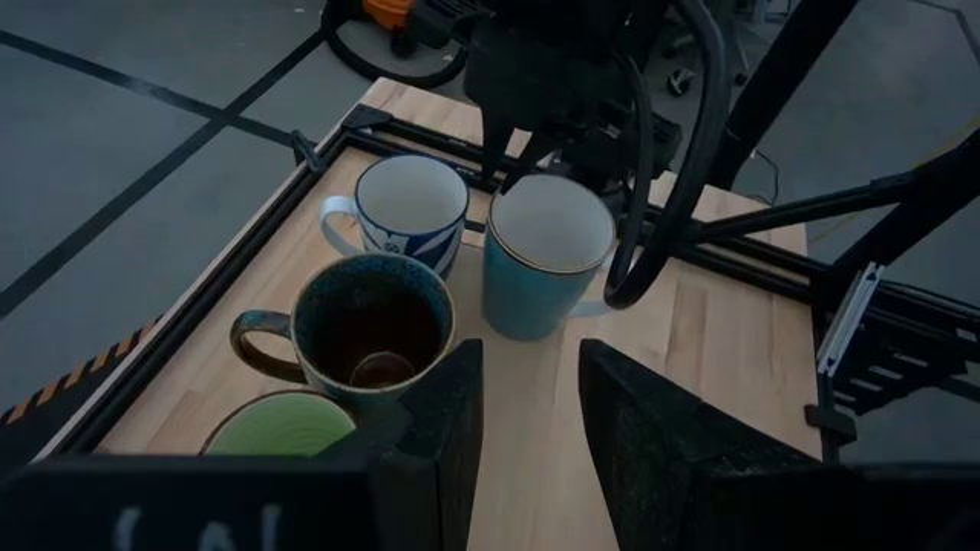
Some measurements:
- To crop the green mug seen at (291,421) out of the photo while keeping the pale handle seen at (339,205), which edge should you trim from: bottom or top? Return JSON.
- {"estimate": "bottom"}
- To close the sideways distance to the pale handle, should the arm shift left or right as seen by the wrist camera? Return JSON.
- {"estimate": "left"}
- If the pale handle is dragged toward the blue mug seen at (553,224), which side of the pale handle trails, right or left? Return JSON.
- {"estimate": "left"}
- Would nudging the green mug seen at (291,421) rightward in the camera's view give it more room from the blue mug seen at (553,224)? Return JSON.
- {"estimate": "no"}
